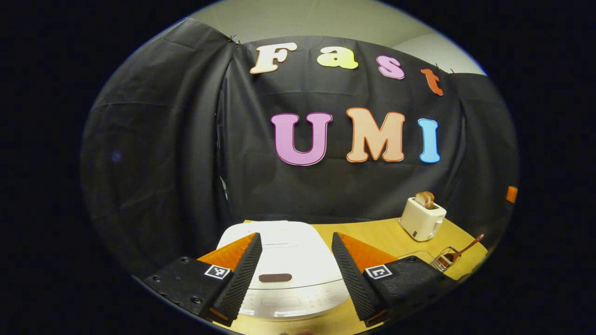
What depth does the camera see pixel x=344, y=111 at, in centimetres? About 61.8 centimetres.
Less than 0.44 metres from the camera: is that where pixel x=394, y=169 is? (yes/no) No
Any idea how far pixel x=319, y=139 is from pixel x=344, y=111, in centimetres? Around 19.7 centimetres.
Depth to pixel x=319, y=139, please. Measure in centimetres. I'd say 66.4 centimetres.
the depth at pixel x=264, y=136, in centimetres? 70.3 centimetres or so.
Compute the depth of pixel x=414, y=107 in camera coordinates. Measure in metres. Pixel x=414, y=107 sits about 0.540 metres away.
